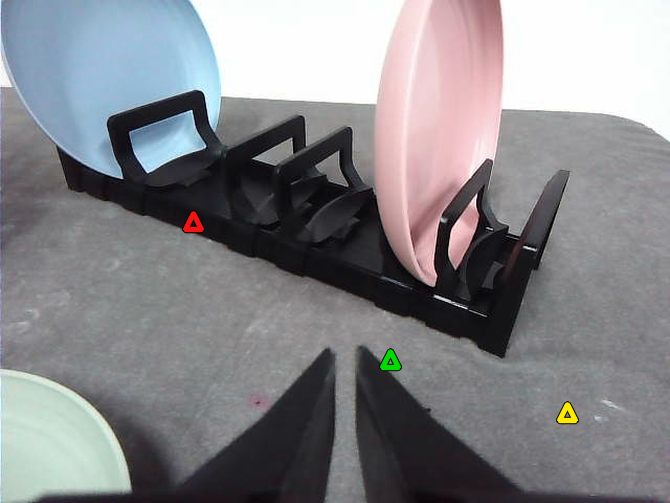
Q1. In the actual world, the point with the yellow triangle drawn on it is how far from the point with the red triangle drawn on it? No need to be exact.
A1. About 29 centimetres.

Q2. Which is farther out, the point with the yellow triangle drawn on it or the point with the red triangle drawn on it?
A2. The point with the red triangle drawn on it.

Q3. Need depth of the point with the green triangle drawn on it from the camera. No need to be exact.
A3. About 28 centimetres.

